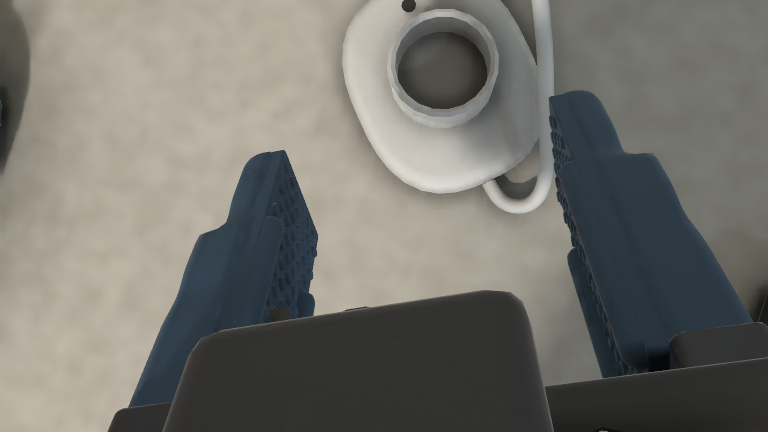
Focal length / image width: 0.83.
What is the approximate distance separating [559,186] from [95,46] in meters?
0.229

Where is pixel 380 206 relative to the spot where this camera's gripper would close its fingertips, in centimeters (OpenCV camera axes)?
(-1.1, 0.7, 11.2)

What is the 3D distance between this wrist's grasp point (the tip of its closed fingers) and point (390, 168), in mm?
103

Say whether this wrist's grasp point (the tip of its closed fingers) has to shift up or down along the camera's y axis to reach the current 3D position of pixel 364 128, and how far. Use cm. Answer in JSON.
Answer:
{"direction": "up", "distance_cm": 2.5}

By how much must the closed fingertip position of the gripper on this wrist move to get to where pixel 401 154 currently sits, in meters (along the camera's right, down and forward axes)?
(-0.003, -0.014, 0.099)

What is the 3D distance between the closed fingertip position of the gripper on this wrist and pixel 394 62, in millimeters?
97

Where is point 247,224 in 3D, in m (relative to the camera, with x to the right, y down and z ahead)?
(-0.028, 0.002, 0.131)

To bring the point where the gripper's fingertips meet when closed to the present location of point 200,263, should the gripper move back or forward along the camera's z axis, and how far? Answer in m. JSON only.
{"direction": "back", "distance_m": 0.034}

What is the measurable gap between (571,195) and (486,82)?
5.15 inches

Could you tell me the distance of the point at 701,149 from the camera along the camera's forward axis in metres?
0.261

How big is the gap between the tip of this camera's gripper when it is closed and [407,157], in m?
0.099

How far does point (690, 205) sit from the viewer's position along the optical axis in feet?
0.852

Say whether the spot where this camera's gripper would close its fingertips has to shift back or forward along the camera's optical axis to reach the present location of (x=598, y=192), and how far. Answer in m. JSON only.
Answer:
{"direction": "back", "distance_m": 0.045}

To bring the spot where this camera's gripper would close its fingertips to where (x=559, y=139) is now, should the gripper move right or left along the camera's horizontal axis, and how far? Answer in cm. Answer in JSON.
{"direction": "right", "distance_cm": 2.6}

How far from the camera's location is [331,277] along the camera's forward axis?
0.268 metres

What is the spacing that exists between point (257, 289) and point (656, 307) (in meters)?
0.066

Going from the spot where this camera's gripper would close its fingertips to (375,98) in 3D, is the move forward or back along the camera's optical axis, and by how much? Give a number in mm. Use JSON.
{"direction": "forward", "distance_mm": 102}

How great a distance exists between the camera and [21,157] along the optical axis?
0.284 metres

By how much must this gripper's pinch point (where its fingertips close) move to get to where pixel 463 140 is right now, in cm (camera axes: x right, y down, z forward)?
(2.2, -1.9, 9.8)

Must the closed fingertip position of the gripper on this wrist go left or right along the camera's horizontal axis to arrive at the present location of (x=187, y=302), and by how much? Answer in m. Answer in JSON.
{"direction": "left", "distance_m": 0.045}
